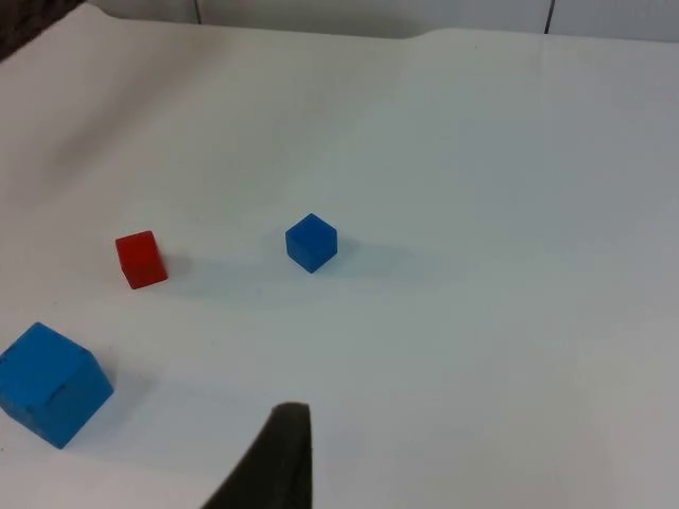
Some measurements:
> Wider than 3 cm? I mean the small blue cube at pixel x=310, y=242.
yes
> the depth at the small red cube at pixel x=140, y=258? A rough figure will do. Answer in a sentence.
In this image, the depth of the small red cube at pixel x=140, y=258 is roughly 48 cm.
